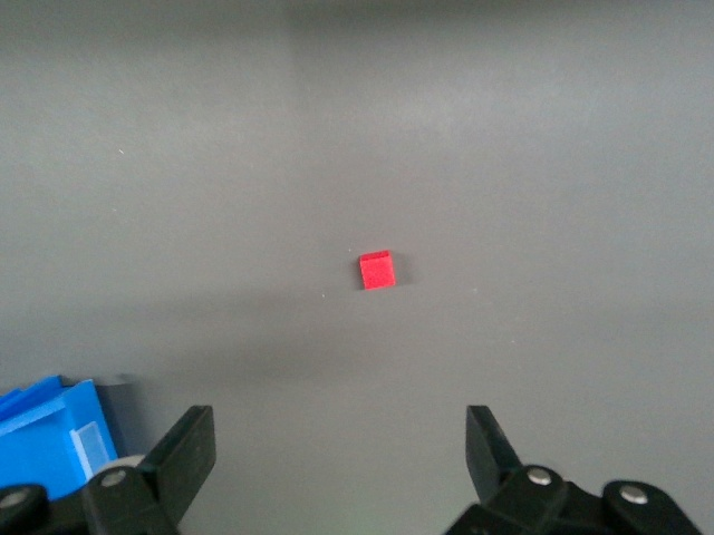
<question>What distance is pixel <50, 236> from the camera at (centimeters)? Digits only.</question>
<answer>52.8</answer>
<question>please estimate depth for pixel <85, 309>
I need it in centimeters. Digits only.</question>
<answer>55.0</answer>
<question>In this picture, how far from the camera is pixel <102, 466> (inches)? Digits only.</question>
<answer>21.4</answer>
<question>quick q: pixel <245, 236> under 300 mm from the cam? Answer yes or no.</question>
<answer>No</answer>
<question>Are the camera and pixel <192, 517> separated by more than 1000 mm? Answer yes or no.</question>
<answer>No</answer>
